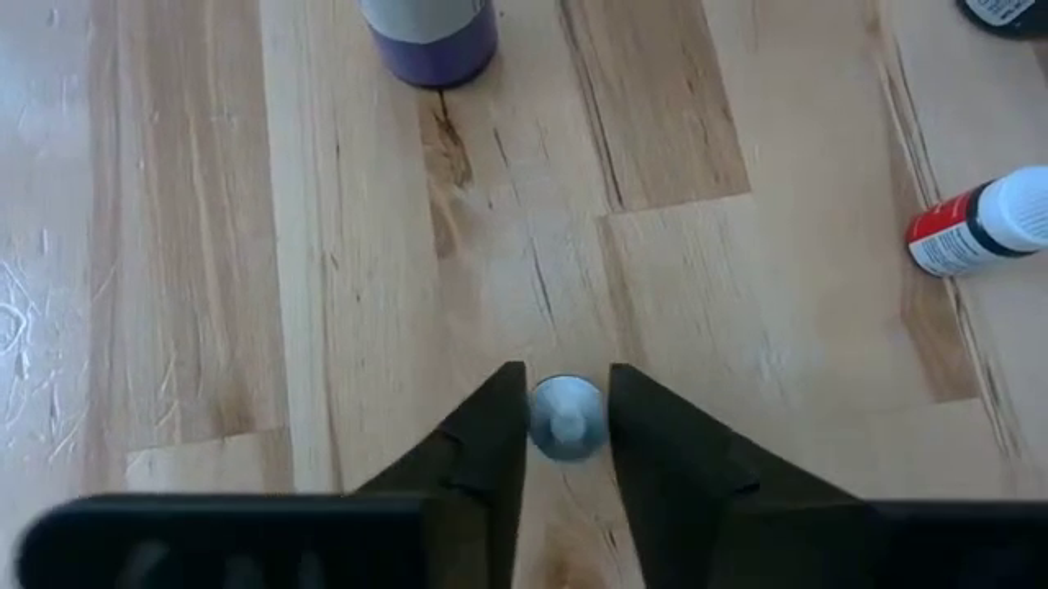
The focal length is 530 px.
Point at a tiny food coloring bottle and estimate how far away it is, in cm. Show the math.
Position in the image: (567, 414)
Edge pixels: (569, 375), (569, 462)
Apparent span = 462 - 375 = 87 px
Real span ≈ 1.7 cm
Depth = focal length * real span / apparent span = 530 * 1.7 / 87 = 10.4 cm
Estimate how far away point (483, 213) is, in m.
0.15
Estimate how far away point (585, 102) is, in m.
0.15
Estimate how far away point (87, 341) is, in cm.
14.5
